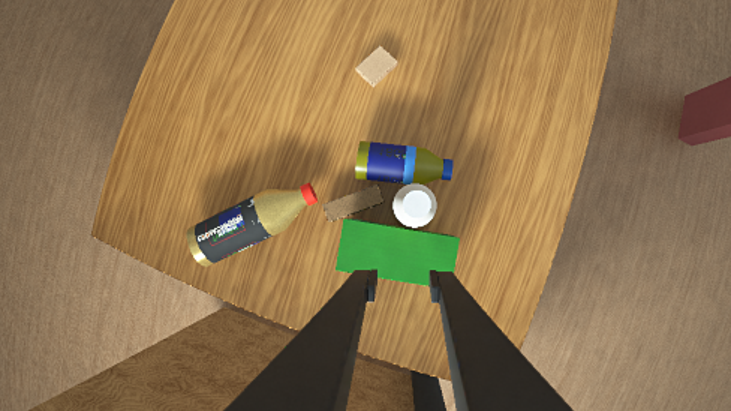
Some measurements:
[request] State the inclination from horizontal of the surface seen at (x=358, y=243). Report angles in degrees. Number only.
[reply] 0
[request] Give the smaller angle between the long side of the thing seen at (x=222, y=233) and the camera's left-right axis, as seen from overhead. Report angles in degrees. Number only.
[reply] 24
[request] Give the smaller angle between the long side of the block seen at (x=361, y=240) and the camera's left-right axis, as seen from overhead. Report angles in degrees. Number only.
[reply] 10
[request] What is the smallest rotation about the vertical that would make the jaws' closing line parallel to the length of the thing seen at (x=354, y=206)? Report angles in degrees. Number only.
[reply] 21
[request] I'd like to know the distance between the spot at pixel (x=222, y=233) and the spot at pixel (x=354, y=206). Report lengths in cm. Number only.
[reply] 19
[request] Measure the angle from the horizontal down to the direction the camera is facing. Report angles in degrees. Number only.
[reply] 86
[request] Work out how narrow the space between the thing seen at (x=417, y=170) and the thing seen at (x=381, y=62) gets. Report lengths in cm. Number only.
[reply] 9
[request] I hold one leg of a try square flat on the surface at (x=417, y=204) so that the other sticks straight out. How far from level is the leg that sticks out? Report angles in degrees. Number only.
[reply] 90
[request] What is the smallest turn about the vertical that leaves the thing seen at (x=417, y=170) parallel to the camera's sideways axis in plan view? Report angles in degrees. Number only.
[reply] 6
